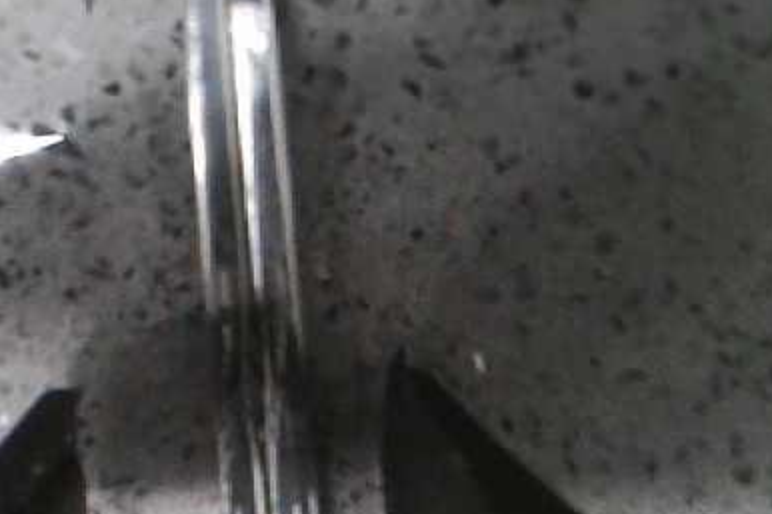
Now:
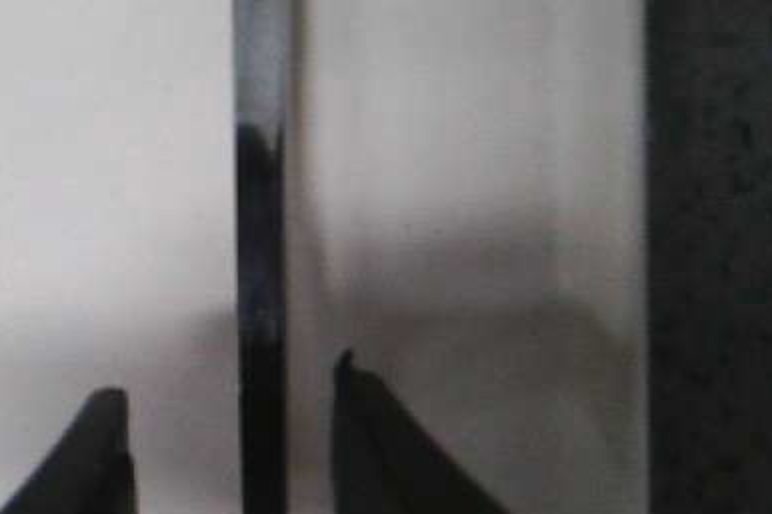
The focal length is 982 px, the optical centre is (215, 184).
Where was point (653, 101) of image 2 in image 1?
out of view
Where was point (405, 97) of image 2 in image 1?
out of view
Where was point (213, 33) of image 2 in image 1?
out of view
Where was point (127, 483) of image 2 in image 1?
on the gripper
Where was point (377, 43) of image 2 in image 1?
out of view
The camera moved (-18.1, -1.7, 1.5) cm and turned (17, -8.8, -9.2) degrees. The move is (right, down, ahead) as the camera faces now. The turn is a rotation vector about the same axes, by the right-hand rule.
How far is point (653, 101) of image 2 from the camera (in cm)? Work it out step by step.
Same point in image 1: out of view, so can't triangulate
Depth by eye ≈ 13.0 cm
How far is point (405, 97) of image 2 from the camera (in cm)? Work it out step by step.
Same point in image 1: out of view, so can't triangulate
Depth by eye ≈ 13.5 cm
